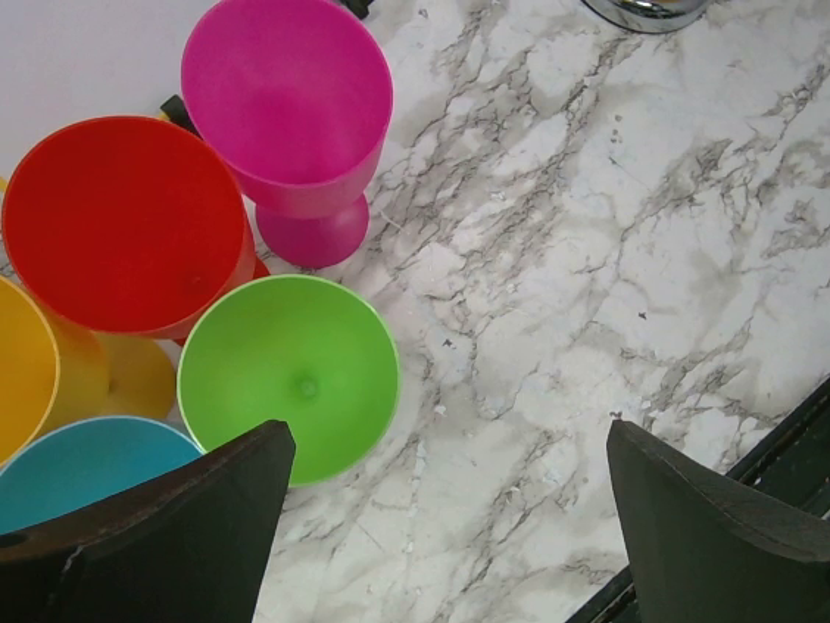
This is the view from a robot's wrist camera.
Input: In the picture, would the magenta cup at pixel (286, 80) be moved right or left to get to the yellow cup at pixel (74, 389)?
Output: Left.
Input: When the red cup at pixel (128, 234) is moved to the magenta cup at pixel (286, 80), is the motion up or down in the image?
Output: Up.
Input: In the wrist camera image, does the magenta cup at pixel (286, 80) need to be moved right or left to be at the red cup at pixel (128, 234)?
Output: Left.
